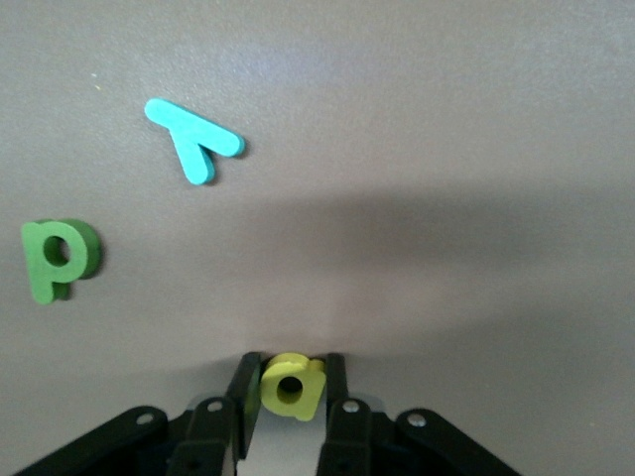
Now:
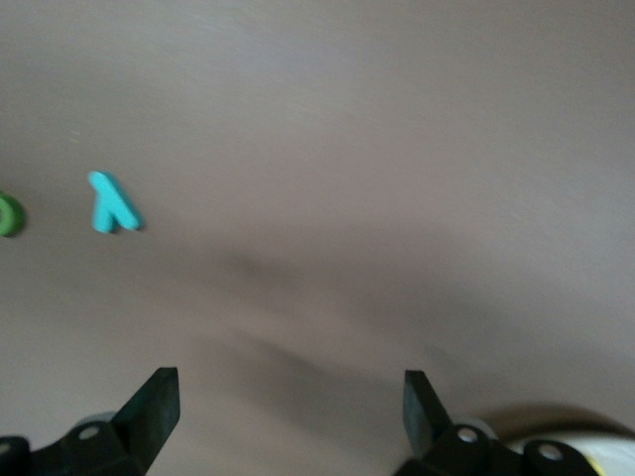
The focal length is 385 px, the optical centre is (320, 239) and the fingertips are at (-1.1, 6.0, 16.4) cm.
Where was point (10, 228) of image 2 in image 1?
[88, 264]
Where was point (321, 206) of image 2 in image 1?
out of view
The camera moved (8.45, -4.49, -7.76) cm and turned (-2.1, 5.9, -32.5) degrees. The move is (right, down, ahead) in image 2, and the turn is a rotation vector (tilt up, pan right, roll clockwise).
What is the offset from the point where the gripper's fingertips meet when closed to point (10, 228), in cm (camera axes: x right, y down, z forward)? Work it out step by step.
In image 1: (88, 264)
Lens distortion: small
With the camera's turn undone = (88, 264) rotated by (2.1, -5.9, 32.5) degrees = (60, 102)
Disparity in y = 102 - 228 = -126 px
Pixels from centre = 102 - 239 = -137 px
Depth = (focal length * move down - pixels from centre * move ahead) / disparity = (385 * (-4.49) - (-137) * (-7.76)) / (-126) = (-1728.65 - 1063.12) / (-126) = -2791.77 / (-126) = 22.2 cm
Right of the camera ~ -18.1 cm
Down from the camera ~ -0.6 cm
From the fingertips = (right, down, depth) - fingertips = (-18.1, -0.6, 22.2) - (-1.1, 6.0, 16.4) = (-17.0, -6.6, 5.8) cm
Would closing now pinch that exact spot? no
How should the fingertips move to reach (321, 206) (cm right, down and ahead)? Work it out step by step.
In image 1: out of view, so can't triangulate
Estimated depth ~ 21.1 cm
Right of the camera = (x - centre x) * depth / focal length = (321 - 320) * 21.1 / 385 = 0.1 cm
Down from the camera = (y - centre y) * depth / focal length = (206 - 239) * 21.1 / 385 = -1.8 cm
From the fingertips = (right, down, depth) - fingertips = (0.1, -1.8, 21.1) - (-1.1, 6.0, 16.4) = (1.2, -7.8, 4.7) cm
Would closing now pinch that exact spot? no
